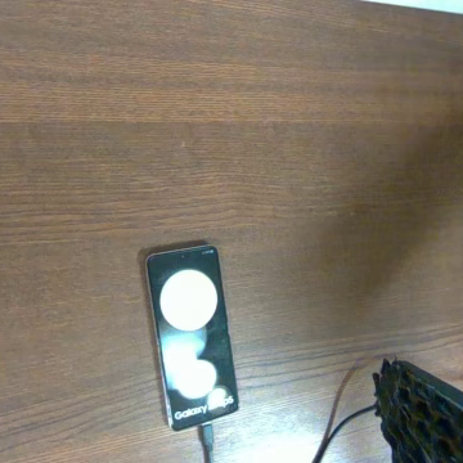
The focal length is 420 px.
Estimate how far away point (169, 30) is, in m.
0.405
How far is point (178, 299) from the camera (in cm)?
38.8
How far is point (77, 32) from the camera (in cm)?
37.5
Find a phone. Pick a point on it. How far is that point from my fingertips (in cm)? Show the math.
Where the fingertips would meet: pixel (188, 380), depth ≈ 9.5 cm
Phone: pixel (184, 269), depth ≈ 39.1 cm
Ahead = object depth - fingertip depth = 39.1 - 9.5 = 29.6 cm
Right of the fingertips ≈ -0.6 cm
Down from the fingertips ≈ 0.1 cm
Distance = √(ahead² + right² + down²) = √(29.6² + (-0.6)² + 0.1²) = 29.6 cm
